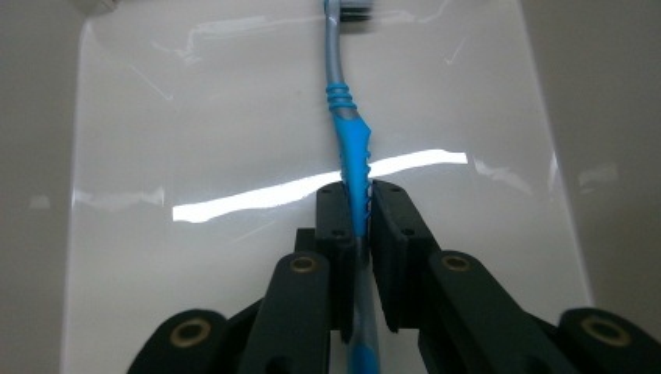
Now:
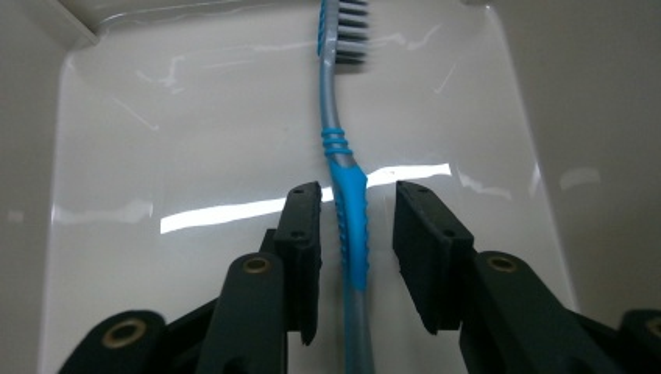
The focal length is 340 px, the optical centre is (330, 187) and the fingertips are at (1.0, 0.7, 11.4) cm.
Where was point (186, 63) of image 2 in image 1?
[202, 34]
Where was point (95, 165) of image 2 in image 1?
[113, 144]
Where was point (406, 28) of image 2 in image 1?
[415, 3]
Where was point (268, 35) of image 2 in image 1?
[279, 6]
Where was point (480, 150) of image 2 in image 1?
[495, 137]
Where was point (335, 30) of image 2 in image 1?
out of view
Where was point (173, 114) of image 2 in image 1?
[188, 85]
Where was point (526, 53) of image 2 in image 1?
[542, 32]
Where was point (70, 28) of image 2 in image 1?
out of view
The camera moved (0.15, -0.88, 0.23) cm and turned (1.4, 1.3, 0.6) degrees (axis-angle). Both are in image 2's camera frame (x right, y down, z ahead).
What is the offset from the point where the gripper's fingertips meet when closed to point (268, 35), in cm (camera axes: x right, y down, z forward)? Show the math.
Match in image 1: (279, 6)
Lens distortion: small
Without the rotation = (279, 6) rotated by (-1.4, -1.3, -0.6) degrees = (270, 16)
Parallax in y = 16 - 35 = -19 px
Pixels from centre = 16 - 187 = -171 px
Depth = (focal length * move down - pixels from centre * move ahead) / parallax = (340 * (-0.88) - (-171) * 0.23) / (-19) = (-299.2 - (-39.33)) / (-19) = -259.87 / (-19) = 13.7 cm
Right of the camera = (x - centre x) * depth / focal length = (268 - 330) * 13.7 / 340 = -2.5 cm
Down from the camera = (y - centre y) * depth / focal length = (35 - 187) * 13.7 / 340 = -6.1 cm
Offset = (right, down, depth) - fingertips = (-2.5, -6.1, 13.7) - (1.0, 0.7, 11.4) = (-3.5, -6.8, 2.3) cm
Is that point where the fingertips would close? no
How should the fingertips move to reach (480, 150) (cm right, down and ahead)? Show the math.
Match in image 1: (495, 137)
Lens distortion: small
Without the rotation = (495, 137) rotated by (-1.4, -1.3, -0.6) degrees = (485, 144)
Parallax in y = 144 - 150 = -6 px, too small to triangulate
Estimated depth ~ 11.9 cm
Right of the camera = (x - centre x) * depth / focal length = (480 - 330) * 11.9 / 340 = 5.2 cm
Down from the camera = (y - centre y) * depth / focal length = (150 - 187) * 11.9 / 340 = -1.3 cm
Offset = (right, down, depth) - fingertips = (5.2, -1.3, 11.9) - (1.0, 0.7, 11.4) = (4.2, -2.0, 0.5) cm
Is that point where the fingertips would close? maybe
